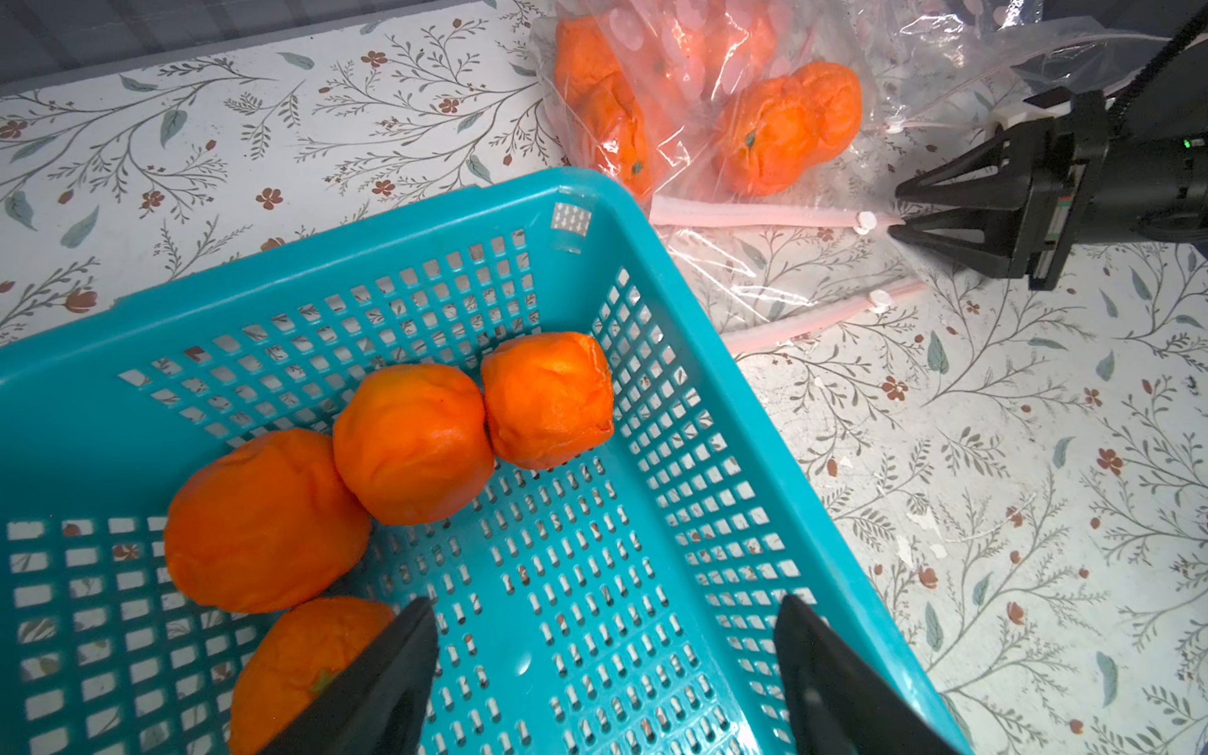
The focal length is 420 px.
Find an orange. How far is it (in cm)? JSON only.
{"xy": [266, 530], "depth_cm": 16.2}
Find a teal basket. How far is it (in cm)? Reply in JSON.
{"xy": [610, 577], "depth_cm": 23.4}
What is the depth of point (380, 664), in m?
0.074
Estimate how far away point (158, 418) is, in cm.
17.3
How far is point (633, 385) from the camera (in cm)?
22.3
